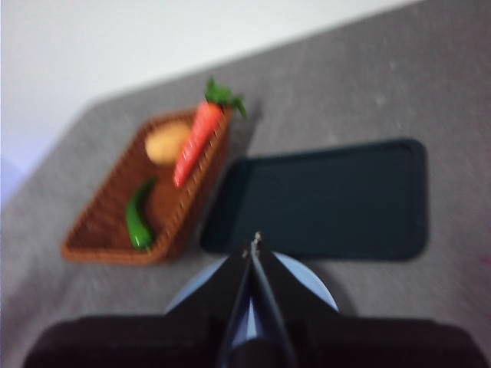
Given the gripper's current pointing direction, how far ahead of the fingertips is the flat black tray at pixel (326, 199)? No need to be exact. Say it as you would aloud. Twenty-six centimetres.
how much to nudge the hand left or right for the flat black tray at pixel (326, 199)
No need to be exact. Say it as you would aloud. Nine centimetres right.
